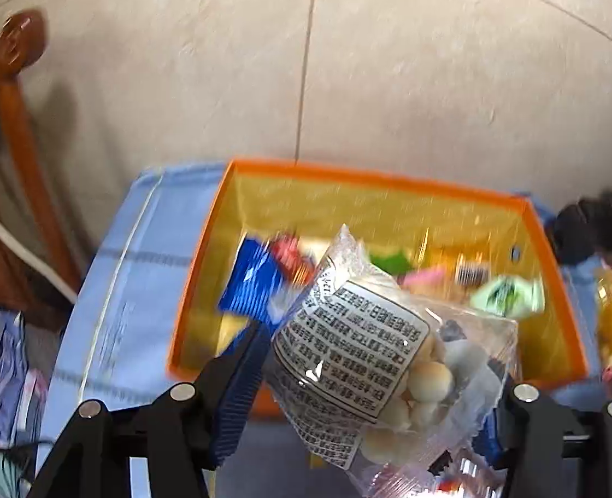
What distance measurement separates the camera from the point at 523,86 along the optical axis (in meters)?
0.294

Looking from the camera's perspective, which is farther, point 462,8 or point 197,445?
point 462,8

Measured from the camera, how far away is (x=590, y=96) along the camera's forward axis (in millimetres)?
275

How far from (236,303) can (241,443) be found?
0.126 m

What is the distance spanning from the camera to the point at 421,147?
1.266ft

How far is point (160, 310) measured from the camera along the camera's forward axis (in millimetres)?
327

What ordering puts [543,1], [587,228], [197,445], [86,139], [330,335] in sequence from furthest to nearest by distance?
[86,139]
[587,228]
[543,1]
[330,335]
[197,445]

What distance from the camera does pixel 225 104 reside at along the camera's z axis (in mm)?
367

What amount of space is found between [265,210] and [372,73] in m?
0.188

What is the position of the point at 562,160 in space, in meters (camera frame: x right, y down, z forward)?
(0.357, -0.126, 0.359)

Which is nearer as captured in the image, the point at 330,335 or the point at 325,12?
the point at 330,335

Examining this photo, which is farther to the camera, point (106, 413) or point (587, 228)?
point (587, 228)

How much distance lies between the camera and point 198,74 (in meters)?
0.338

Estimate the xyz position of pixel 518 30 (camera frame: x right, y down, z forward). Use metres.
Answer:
(0.215, -0.233, 0.245)

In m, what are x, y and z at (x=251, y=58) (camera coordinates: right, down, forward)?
(-0.066, -0.204, 0.320)

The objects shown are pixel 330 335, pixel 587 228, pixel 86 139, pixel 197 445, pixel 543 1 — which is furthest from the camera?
pixel 86 139

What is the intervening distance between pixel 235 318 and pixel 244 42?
28.0 cm

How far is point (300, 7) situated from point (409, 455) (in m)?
0.355

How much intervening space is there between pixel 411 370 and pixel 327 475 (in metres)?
0.229

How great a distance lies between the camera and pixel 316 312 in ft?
0.308

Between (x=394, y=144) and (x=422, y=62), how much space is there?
0.112m

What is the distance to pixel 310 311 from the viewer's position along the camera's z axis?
0.312 feet

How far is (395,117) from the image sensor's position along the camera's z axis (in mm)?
360
